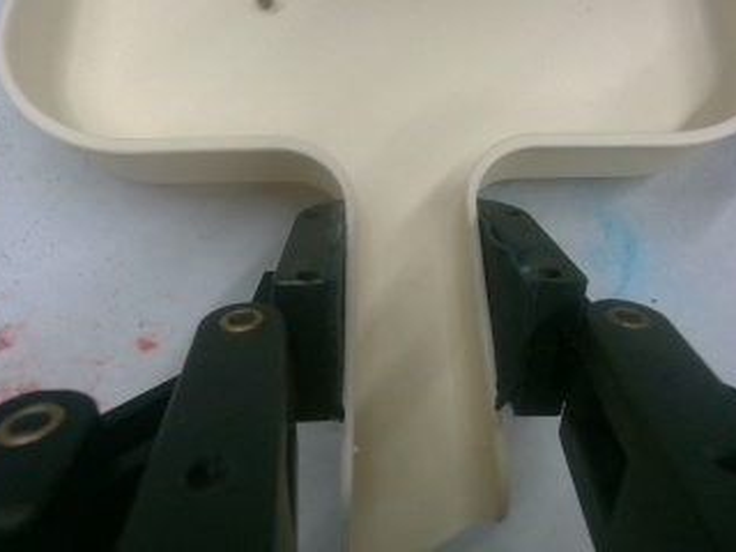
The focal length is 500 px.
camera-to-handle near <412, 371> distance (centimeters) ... 10
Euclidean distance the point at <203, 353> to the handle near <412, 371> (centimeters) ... 5
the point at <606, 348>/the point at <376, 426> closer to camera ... point at <606, 348>
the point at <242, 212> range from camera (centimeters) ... 12
